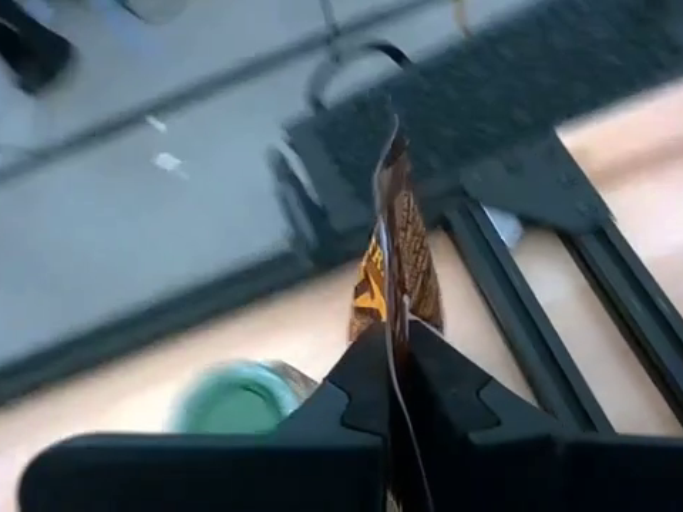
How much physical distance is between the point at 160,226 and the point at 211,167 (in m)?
0.232

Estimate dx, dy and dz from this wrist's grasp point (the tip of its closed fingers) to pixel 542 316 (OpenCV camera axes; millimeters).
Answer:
(86, 10, 114)

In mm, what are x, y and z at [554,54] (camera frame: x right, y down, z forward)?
(297, -281, 637)

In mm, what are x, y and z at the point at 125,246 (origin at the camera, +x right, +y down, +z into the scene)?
(-614, -26, 1320)

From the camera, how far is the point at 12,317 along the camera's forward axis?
128.4 centimetres

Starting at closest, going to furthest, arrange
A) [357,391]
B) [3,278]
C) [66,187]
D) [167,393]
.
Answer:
[357,391]
[167,393]
[3,278]
[66,187]

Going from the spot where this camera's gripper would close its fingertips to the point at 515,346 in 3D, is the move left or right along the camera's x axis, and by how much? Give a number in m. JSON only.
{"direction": "right", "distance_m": 0.074}

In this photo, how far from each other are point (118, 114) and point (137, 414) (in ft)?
4.995

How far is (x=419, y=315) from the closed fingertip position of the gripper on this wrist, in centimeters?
1.6

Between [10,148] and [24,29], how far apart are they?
0.408 meters

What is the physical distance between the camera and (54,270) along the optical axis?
132.4 centimetres

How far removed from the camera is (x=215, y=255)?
4.147 feet

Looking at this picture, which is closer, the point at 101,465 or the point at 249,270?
the point at 101,465

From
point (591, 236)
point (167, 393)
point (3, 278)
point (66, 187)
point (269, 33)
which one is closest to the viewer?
point (591, 236)

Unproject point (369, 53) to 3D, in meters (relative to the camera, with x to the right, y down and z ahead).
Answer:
(0.067, -0.482, 1.096)

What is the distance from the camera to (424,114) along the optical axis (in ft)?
2.084

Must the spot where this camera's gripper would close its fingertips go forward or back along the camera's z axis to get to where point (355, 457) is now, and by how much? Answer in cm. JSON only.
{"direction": "back", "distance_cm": 7.4}

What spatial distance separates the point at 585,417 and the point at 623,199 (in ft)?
0.412

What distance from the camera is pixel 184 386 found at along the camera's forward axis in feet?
0.847

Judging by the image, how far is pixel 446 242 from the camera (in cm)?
26.4

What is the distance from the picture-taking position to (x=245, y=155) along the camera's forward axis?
1.381m

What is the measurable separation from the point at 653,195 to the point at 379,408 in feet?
0.852

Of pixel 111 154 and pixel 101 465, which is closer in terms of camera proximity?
pixel 101 465

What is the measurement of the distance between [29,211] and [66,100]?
43.6cm

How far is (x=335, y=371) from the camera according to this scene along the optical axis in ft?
0.254

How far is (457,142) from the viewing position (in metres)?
0.607

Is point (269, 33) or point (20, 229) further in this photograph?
point (269, 33)
